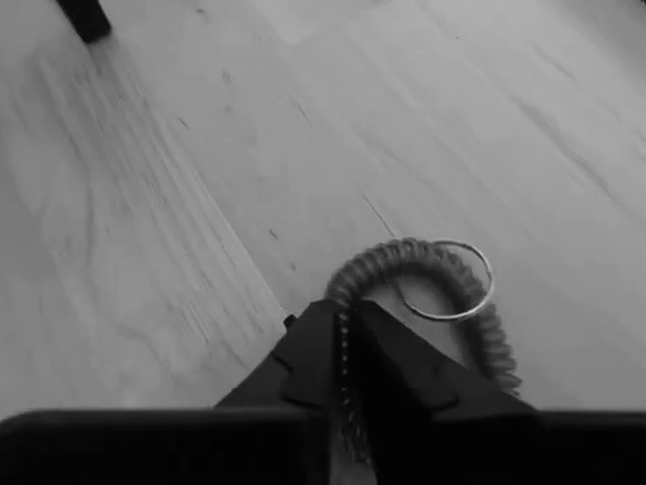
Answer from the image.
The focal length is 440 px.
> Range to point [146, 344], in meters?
0.093 m
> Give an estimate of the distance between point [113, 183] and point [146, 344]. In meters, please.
0.040 m
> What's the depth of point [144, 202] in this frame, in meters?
0.102 m
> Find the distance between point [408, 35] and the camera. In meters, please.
0.118 m
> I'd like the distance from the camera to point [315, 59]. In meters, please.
0.115 m
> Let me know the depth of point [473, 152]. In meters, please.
0.109 m
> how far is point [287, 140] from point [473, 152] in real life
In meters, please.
0.046 m
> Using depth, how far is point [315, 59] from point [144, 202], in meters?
0.058 m
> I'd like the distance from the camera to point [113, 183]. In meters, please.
0.103 m
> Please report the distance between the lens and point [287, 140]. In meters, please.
0.108 m
